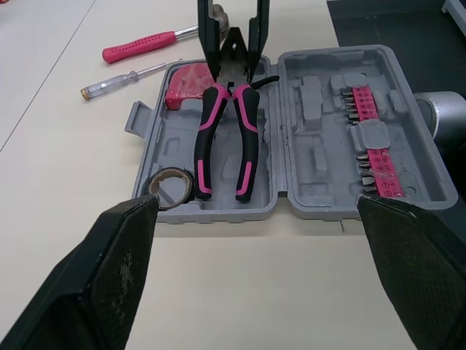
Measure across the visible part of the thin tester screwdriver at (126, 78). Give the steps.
Physical size ≈ 13.1 cm
Opposite edges: (82, 95), (181, 58)
Apparent size = √((181 - 82)² + (95 - 58)²) = 106 px
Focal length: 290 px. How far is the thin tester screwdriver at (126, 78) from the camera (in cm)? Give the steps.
Depth = focal length × physical size / apparent size = 290 × 13.1 / 106 = 35.8 cm
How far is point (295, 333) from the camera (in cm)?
18.5
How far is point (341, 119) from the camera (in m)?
0.271
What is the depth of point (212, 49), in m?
0.238
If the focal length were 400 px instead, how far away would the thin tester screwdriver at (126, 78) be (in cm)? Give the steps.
Depth = focal length × physical size / apparent size = 400 × 13.1 / 106 = 49.4 cm
